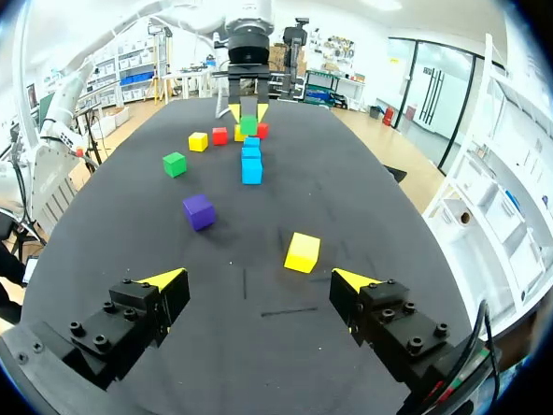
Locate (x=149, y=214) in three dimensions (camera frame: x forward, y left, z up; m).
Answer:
(0.238, 0.178, -0.011)

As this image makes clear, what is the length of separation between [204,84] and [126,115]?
55.86 inches

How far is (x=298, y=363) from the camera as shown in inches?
5.44

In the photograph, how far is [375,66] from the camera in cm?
353.0

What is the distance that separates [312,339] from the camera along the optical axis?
6.17 inches

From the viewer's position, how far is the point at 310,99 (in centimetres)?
361.3

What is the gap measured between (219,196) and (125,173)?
0.212 metres

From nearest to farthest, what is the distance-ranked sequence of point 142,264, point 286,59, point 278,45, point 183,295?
point 183,295 < point 142,264 < point 286,59 < point 278,45

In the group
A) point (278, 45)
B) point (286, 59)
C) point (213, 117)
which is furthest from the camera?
point (278, 45)

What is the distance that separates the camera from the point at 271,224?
258 millimetres

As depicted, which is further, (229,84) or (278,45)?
(278,45)

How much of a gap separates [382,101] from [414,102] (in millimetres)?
1044

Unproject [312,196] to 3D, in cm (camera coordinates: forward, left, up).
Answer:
(31.3, -5.8, 1.7)

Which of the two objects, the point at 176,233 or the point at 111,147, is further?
the point at 111,147

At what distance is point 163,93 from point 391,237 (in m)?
4.431

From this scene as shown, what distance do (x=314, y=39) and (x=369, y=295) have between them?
16.075 ft

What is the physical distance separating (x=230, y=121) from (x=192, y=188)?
0.312 m

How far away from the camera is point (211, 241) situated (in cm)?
22.6

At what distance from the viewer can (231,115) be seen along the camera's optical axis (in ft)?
1.799

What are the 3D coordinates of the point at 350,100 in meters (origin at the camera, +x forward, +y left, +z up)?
(3.941, -1.790, 2.512)

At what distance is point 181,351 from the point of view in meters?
0.127

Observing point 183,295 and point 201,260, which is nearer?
point 183,295

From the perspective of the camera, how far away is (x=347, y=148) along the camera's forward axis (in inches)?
18.81
